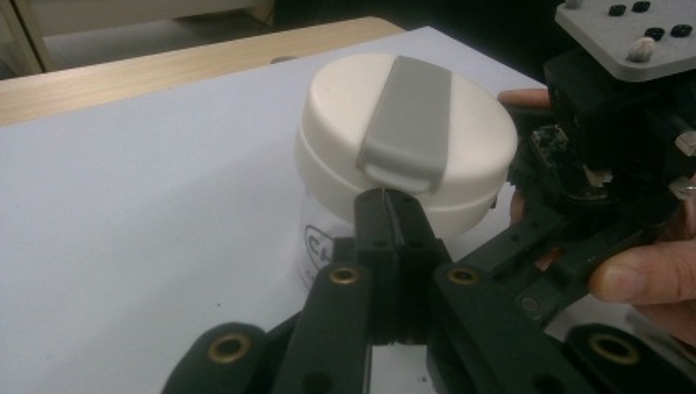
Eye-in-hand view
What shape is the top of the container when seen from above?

It is round.

Give me the range from the camera to the surface at x=417, y=153. Measure in inches.

about 4 in

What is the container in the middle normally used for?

It is normally used for storing things inside, kept closed by its lid.

Tell me the distance between the surface at x=581, y=25 and the surface at x=586, y=96. Measure in inches.

about 1 in

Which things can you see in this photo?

I can see a lidded container, black gripper parts, a person's fingers, a white sheet and a wooden table edge.

